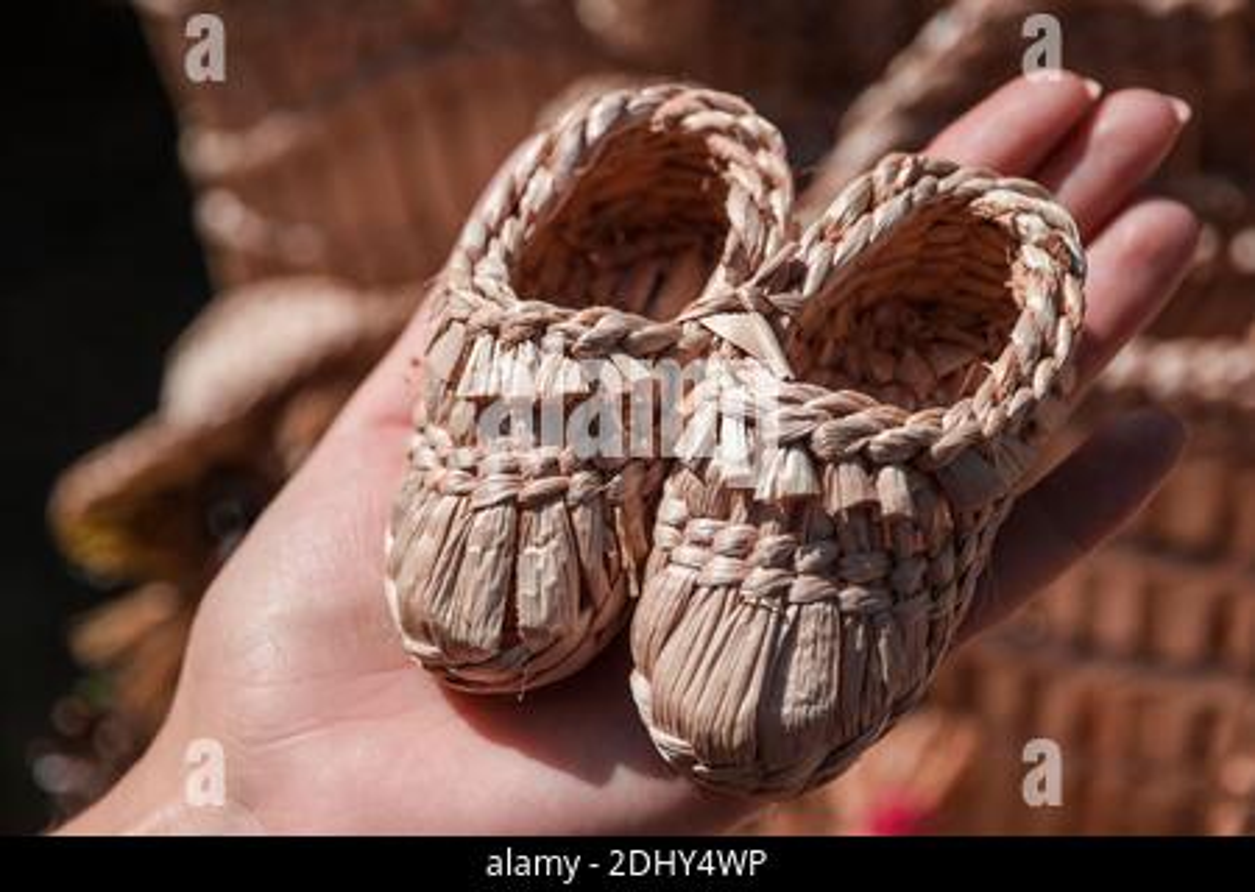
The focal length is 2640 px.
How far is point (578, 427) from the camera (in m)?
0.360
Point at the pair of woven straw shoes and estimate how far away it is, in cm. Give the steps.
Position in the image: (723, 430)
Edges: (433, 670), (1030, 185)
Apparent size = √((1030 − 433)² + (670 − 185)²) = 769 px
Actual size ≈ 10.5 cm
Distance from the camera = focal length × actual size ÷ apparent size = 2640 × 10.5 ÷ 769 = 36.0 cm
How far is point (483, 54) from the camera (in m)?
0.483
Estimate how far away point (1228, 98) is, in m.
0.450
